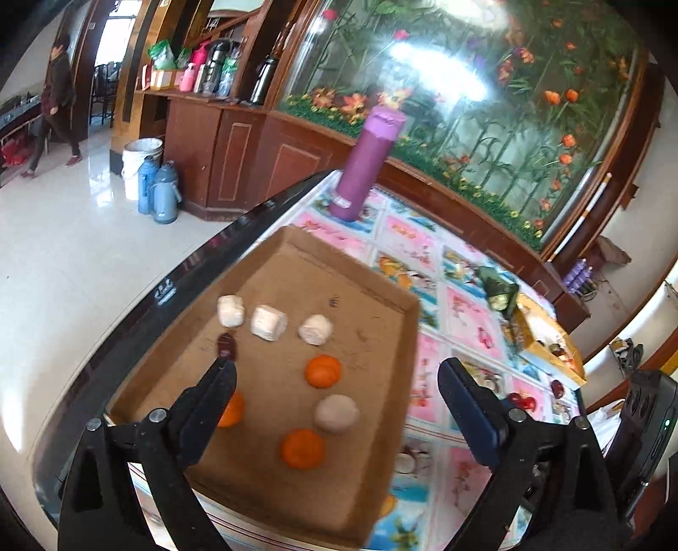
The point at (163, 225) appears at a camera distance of 1288 mm.
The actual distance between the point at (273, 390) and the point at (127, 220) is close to 1662 mm.
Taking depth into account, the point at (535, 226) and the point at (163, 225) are 2227 mm apart.
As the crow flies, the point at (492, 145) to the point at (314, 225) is 1222 mm.
